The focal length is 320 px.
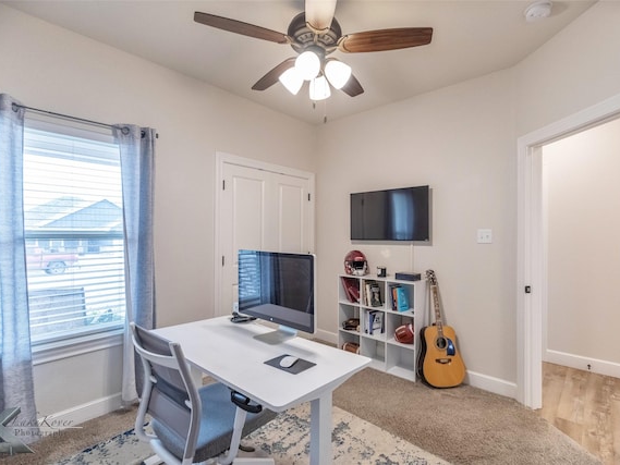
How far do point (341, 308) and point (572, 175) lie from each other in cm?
266

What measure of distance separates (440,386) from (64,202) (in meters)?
3.12

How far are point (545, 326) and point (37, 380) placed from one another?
14.1 ft

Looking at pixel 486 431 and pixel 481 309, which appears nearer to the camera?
pixel 486 431

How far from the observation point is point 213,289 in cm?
292

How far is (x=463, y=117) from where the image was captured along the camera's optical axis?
9.01ft

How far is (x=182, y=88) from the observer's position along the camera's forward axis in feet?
8.86

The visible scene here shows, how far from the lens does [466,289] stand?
2.73 metres

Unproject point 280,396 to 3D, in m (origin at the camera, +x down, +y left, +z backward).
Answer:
(0.60, 0.11, -1.16)

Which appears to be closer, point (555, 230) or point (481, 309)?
point (481, 309)

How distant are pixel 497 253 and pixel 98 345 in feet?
10.2

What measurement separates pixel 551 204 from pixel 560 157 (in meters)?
0.47

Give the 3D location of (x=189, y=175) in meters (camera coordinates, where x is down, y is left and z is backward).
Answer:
(-0.49, 1.04, -2.75)

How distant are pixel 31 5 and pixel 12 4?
0.34 ft

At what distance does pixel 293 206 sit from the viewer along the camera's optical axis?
3.69 meters

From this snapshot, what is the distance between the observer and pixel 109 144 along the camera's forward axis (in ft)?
7.55

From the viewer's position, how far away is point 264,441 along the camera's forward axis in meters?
1.97

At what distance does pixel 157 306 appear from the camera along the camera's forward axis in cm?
254

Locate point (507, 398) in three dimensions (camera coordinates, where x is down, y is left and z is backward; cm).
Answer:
(130, -155, -245)

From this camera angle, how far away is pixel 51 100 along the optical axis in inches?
81.3

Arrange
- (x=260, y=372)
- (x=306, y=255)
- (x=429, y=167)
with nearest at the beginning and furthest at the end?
(x=260, y=372) → (x=306, y=255) → (x=429, y=167)

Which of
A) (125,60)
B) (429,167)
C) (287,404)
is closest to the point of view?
(287,404)
